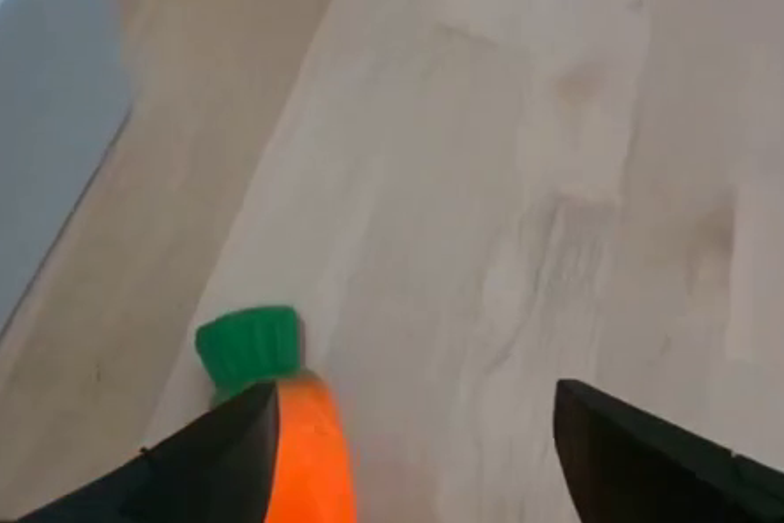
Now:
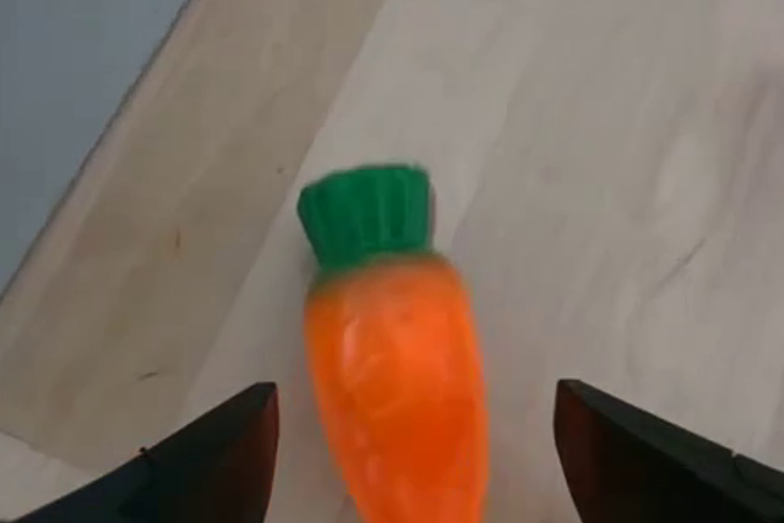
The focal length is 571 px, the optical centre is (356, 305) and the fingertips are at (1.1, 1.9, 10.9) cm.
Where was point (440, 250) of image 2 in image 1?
[312, 367]
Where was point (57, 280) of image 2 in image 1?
out of view
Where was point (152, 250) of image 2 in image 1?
[77, 384]
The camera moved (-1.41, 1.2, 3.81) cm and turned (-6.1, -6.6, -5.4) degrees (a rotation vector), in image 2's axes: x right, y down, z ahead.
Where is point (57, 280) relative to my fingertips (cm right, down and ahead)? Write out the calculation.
In image 1: out of view, so can't triangulate
Estimated depth ≈ 14.1 cm
Right of the camera = (x − centre x) × depth ÷ focal length = (57 − 356) × 14.1 ÷ 571 = -7.4 cm
Down from the camera = (y − centre y) × depth ÷ focal length = (280 − 305) × 14.1 ÷ 571 = -0.6 cm
From the fingertips = (right, down, depth) − fingertips = (-7.4, -0.6, 14.1) − (1.1, 1.9, 10.9) = (-8.5, -2.5, 3.2) cm
Between the fingers? no
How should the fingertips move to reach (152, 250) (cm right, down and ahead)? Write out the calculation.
In image 1: (77, 384)
Lens distortion: small
Without the rotation = (77, 384) rotated by (6.1, 6.6, 5.4) degrees = (153, 298)
Parallax in y = 298 − 250 = 48 px
Pixels from centre = 298 − 305 = -7 px
Depth = (focal length × move down − pixels from centre × move ahead) ÷ parallax = (571 × 1.2 − (-7) × 3.81) ÷ 48 = (685.2 − (-26.67)) ÷ 48 = 711.87 ÷ 48 = 14.8 cm
Right of the camera = (x − centre x) × depth ÷ focal length = (152 − 356) × 14.8 ÷ 571 = -5.3 cm
Down from the camera = (y − centre y) × depth ÷ focal length = (250 − 305) × 14.8 ÷ 571 = -1.4 cm
From the fingertips = (right, down, depth) − fingertips = (-5.3, -1.4, 14.8) − (1.1, 1.9, 10.9) = (-6.4, -3.3, 3.9) cm
Between the fingers? no
